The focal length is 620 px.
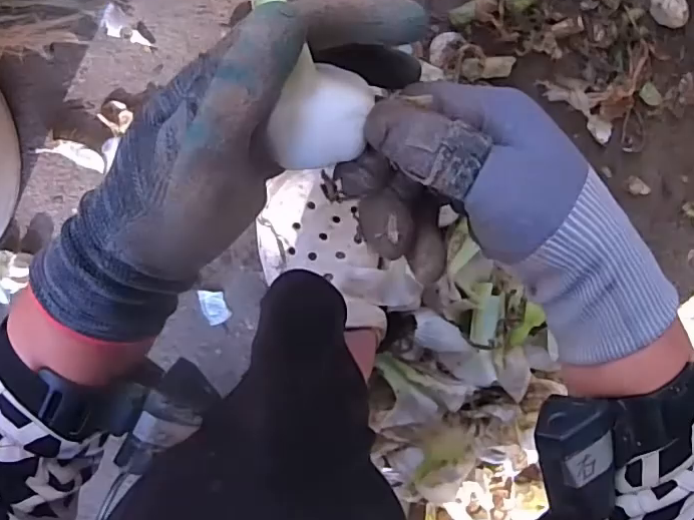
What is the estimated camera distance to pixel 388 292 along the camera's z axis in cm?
51.7

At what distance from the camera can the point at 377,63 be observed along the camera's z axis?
0.822 feet

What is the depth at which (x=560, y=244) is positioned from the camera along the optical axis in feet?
0.78

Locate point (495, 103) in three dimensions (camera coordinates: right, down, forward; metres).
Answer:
(0.063, -0.062, 0.246)

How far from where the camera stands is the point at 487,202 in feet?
0.77

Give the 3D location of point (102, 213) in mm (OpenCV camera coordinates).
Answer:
(-93, -16, 223)

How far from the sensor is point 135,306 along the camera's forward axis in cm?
25.4

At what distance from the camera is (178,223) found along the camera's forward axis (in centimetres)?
20.9

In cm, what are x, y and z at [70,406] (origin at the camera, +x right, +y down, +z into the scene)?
(-12.4, 7.3, 26.3)

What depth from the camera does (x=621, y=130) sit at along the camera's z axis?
0.55 m

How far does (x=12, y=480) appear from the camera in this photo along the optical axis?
27.1 centimetres

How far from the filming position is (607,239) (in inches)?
9.52
